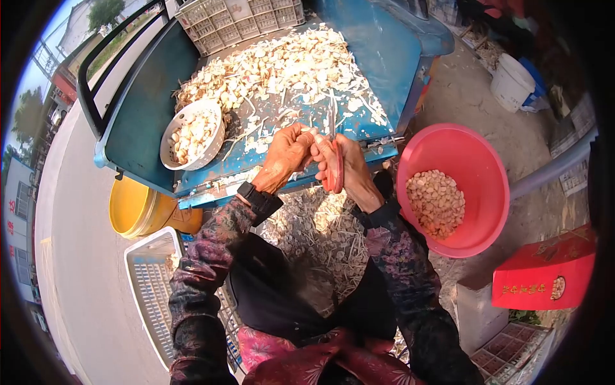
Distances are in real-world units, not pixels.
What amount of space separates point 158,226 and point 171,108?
16.16 inches

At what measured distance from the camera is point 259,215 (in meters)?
0.303

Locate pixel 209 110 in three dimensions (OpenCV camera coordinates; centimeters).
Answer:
(-26.7, -21.7, 48.8)

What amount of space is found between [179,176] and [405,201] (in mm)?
612

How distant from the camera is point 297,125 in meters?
0.328

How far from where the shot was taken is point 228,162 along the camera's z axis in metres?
0.465

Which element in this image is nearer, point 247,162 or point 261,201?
point 261,201

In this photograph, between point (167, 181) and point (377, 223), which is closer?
point (377, 223)

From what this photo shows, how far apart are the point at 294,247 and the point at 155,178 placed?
0.543 metres

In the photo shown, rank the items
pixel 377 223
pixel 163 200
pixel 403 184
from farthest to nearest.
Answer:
pixel 163 200 → pixel 403 184 → pixel 377 223

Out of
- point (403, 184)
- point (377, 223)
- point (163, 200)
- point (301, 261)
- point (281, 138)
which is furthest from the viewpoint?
point (301, 261)

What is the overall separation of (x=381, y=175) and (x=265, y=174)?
0.578m

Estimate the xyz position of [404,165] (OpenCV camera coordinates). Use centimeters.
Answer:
(25.5, -5.1, 44.5)

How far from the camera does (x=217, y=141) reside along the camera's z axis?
0.437 metres

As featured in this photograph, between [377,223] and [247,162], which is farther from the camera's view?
[247,162]

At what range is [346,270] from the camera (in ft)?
2.214

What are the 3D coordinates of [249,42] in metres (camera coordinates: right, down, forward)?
(-0.232, -0.624, 0.667)

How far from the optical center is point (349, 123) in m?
0.446

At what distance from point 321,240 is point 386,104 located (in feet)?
1.728

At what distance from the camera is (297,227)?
0.759 metres

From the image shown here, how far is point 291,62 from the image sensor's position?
52.5cm

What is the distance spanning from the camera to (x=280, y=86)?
506 mm

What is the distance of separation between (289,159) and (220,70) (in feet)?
1.401
